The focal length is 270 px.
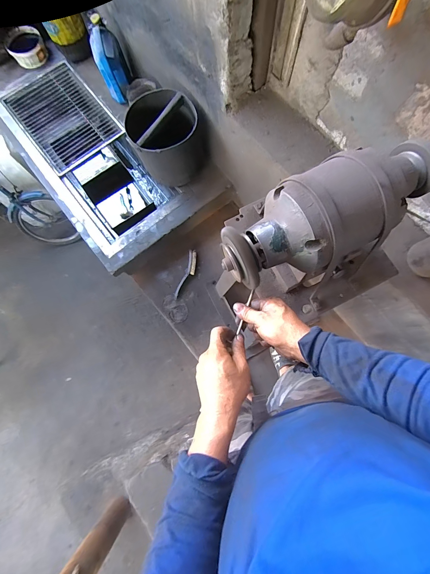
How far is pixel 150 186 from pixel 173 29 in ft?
2.558

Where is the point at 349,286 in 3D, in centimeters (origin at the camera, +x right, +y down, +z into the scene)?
(29.7, -0.2, 59.9)

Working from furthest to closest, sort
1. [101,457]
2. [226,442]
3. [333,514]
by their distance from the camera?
[101,457], [226,442], [333,514]

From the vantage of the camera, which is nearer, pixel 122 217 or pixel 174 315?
pixel 174 315

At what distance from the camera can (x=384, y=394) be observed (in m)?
0.331

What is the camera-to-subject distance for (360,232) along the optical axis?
0.425 metres

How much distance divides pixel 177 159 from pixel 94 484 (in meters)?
2.007

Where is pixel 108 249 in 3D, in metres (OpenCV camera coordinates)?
(-0.516, -0.183, 1.314)

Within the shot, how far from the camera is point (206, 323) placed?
1.344 m

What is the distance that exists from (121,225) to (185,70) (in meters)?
0.805

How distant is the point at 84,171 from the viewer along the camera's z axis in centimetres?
164.7

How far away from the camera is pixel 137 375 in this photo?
6.975 ft

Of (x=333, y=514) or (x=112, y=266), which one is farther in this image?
(x=112, y=266)

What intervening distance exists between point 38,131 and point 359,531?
202.5 centimetres

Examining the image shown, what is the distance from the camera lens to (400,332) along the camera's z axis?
3.285 ft

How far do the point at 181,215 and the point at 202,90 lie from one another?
1.710 ft

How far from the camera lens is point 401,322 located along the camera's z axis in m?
0.961

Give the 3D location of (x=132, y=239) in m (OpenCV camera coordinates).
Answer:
(-0.397, -0.227, 1.307)

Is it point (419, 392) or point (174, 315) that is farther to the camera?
point (174, 315)

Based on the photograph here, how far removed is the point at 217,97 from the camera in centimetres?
100.1

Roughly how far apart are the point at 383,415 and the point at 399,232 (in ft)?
2.331

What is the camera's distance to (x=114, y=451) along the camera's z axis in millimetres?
1921

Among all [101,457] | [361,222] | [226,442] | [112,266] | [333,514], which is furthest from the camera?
[101,457]
